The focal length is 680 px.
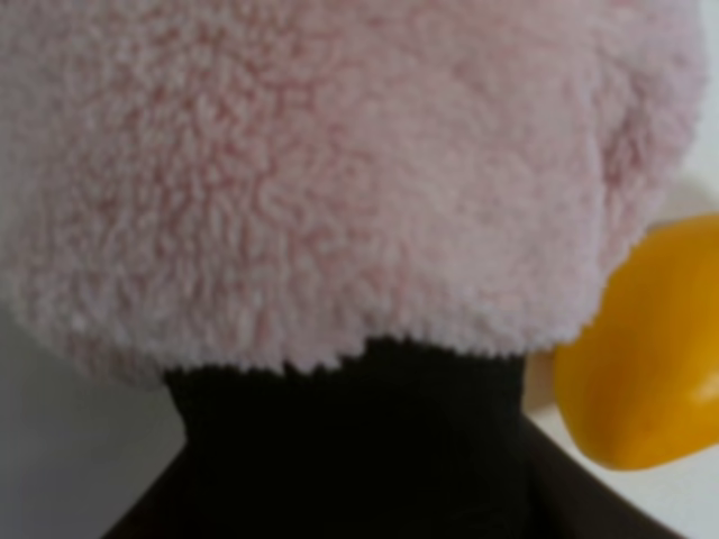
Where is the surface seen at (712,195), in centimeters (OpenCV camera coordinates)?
(10.4, -2.0, 20.2)

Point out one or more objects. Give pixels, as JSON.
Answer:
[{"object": "towel", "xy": [338, 181]}]

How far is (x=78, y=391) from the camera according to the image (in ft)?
0.37

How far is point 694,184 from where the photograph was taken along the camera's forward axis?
0.20 meters

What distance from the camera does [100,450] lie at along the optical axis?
0.369 feet

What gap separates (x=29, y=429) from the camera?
4.23 inches

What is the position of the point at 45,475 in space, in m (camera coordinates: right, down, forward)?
(-0.049, 0.033, 0.108)

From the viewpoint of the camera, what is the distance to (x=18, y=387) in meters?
0.11

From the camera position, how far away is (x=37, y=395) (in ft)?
0.35

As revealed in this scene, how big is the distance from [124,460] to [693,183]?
0.549 ft

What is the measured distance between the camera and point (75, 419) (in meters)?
0.11

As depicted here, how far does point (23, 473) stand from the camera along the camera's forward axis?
10.7 cm
